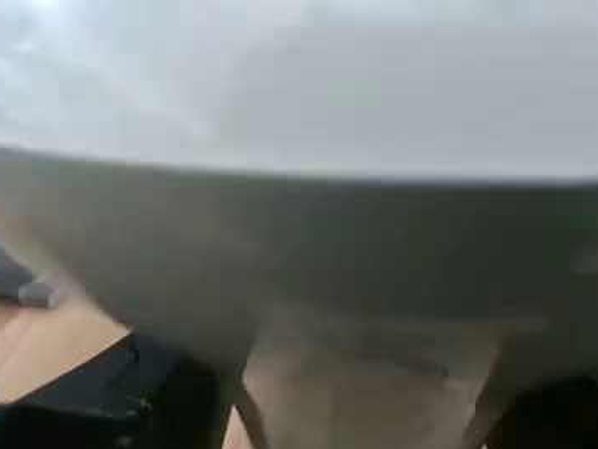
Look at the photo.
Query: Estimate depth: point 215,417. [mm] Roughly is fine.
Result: Around 82 mm
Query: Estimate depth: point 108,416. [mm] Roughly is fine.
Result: Around 47 mm
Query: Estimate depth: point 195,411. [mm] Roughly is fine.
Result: Around 70 mm
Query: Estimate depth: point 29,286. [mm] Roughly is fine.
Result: Around 309 mm
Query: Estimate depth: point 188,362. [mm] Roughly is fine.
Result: Around 69 mm
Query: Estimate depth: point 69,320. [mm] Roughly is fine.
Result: Around 295 mm
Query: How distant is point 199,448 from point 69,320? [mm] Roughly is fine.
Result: Around 248 mm
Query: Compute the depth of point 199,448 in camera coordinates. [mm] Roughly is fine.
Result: Around 73 mm
